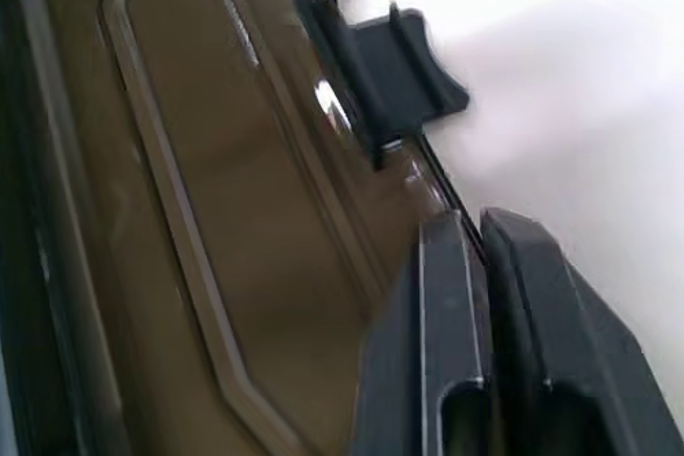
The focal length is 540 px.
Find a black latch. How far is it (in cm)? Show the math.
Position in the image: (392, 89)
Edge pixels: (338, 81), (424, 31)
Size in pixels = √((424 − 338)² + (81 − 31)²) = 99 px
Real size ≈ 2.2 cm
Distance from the camera = focal length × real size ÷ size in pixels = 540 × 2.2 ÷ 99 = 12.0 cm
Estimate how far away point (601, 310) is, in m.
0.068
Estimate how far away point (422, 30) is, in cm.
11.8
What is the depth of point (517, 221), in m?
0.083
